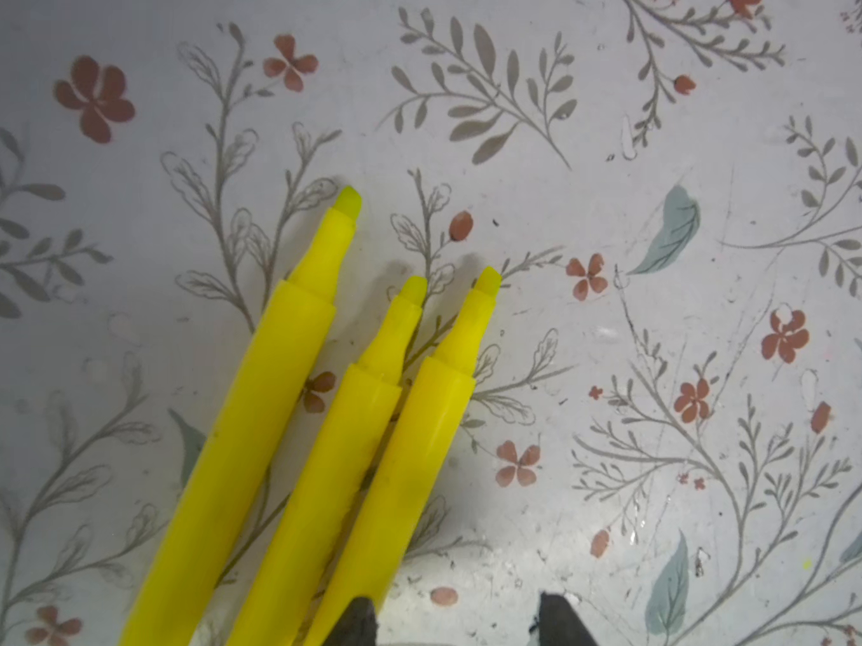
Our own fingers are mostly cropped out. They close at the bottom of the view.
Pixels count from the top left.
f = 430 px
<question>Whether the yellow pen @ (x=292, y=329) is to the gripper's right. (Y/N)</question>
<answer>N</answer>
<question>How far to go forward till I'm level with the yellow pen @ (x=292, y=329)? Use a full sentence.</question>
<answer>The forward offset of the yellow pen @ (x=292, y=329) from the gripper's fingertips along the approach axis is 0.031 metres.</answer>
